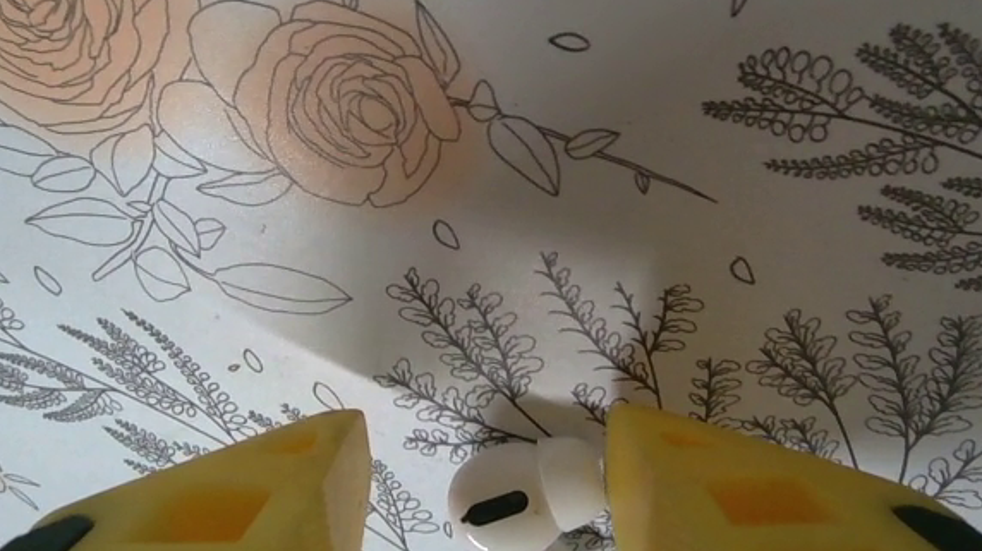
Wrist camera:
What is the distance that the fingertips are from the earbud at [517, 496]?
Answer:
9 millimetres.
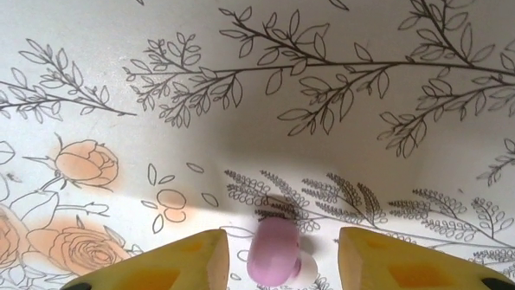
What is the distance that the fingertips are from the pink pebble-shaped charging case at [275, 262]?
Answer:
7 millimetres.
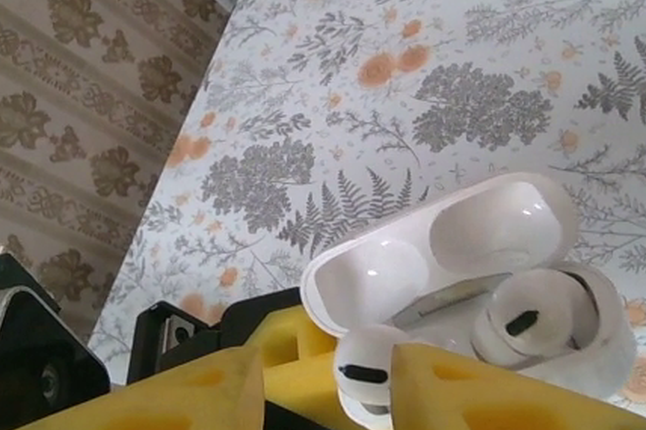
What is the distance that the fingertips are from the white earbud at [535, 314]?
Answer:
40 millimetres.
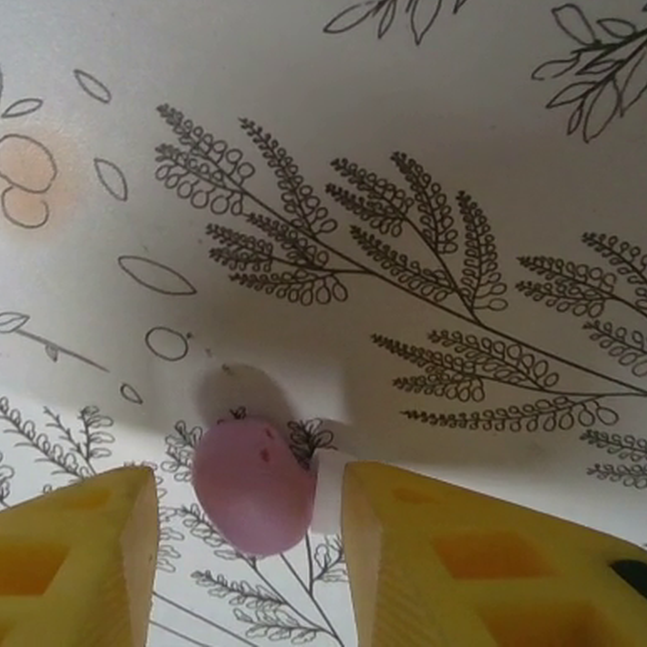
What is the distance that the fingertips are from the pink blob at [254, 489]?
Answer:
1 millimetre.
